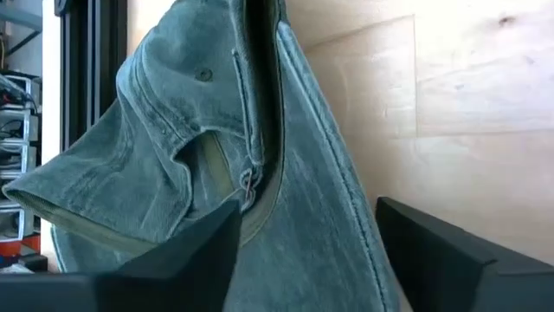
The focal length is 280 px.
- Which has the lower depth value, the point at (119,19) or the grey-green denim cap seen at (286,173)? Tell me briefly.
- Looks like the grey-green denim cap seen at (286,173).
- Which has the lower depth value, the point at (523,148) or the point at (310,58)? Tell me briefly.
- Looks like the point at (523,148).
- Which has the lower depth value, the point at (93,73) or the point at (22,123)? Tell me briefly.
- Looks like the point at (93,73).
